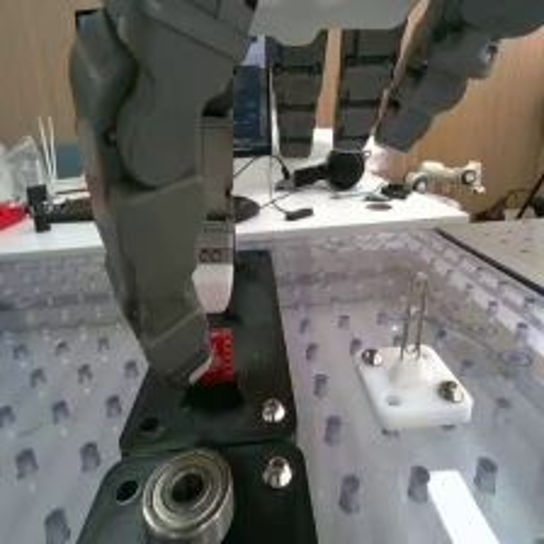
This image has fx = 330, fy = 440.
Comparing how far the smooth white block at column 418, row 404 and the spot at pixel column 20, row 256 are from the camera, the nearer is the smooth white block at column 418, row 404.
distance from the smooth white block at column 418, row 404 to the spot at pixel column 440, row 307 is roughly 9.8 cm
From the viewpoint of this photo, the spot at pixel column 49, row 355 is 19.0 cm away.
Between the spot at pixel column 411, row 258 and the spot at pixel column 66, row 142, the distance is 293.4 cm.
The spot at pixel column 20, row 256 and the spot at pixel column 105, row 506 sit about 66.6 cm from each other.
